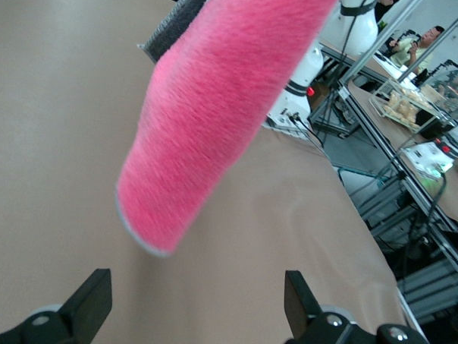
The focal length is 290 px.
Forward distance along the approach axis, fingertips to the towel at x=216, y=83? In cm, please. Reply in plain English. Approximately 7.8cm.
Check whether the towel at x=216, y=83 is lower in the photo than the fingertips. No.
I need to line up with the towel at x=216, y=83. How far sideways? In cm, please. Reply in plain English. Close to 0.9cm to the right.
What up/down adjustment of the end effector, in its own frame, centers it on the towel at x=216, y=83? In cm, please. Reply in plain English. A correction of 12.0cm up.
